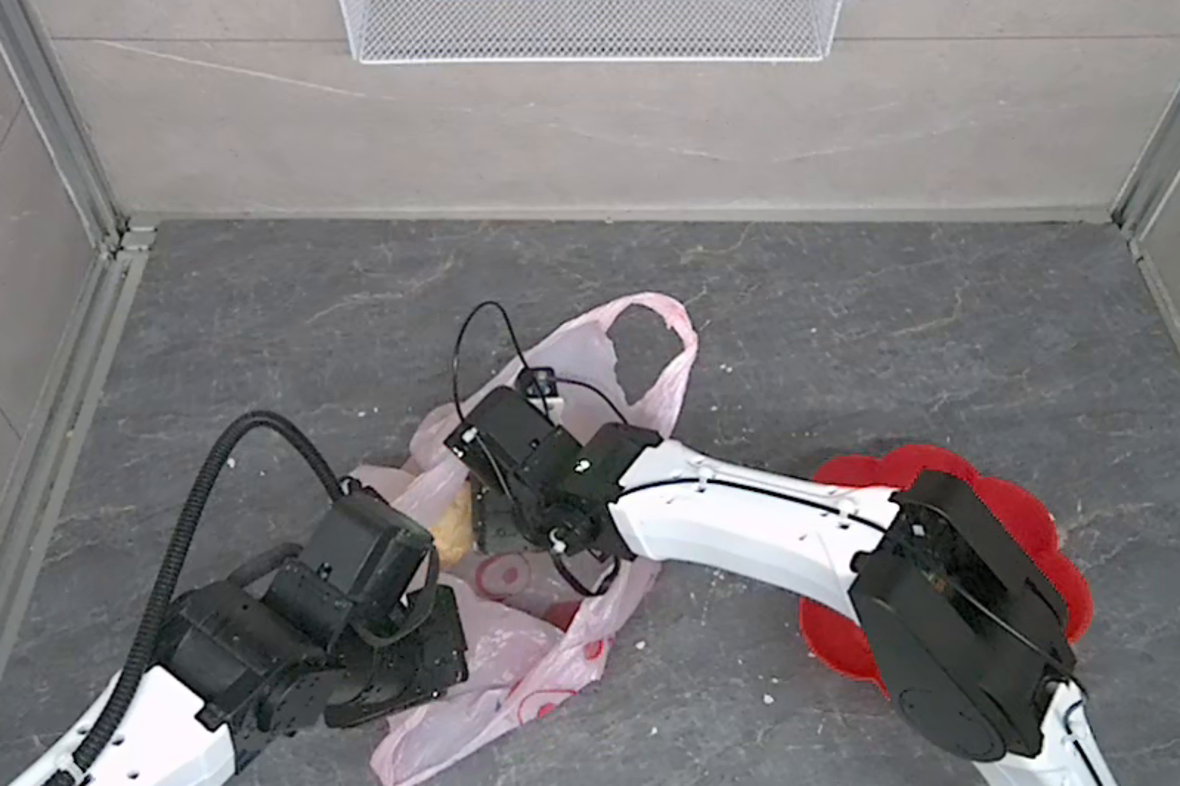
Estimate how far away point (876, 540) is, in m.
0.557
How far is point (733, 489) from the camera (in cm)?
63.0
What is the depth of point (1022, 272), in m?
1.194
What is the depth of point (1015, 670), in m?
0.550
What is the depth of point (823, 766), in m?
0.853
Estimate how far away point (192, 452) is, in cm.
103.5
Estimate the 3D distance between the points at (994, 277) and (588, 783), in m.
0.696
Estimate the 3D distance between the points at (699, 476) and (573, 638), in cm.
20.0
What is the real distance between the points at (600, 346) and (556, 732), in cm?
31.3
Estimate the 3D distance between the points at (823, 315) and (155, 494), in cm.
69.4
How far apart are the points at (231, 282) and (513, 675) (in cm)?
57.6
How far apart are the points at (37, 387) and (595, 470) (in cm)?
73.6
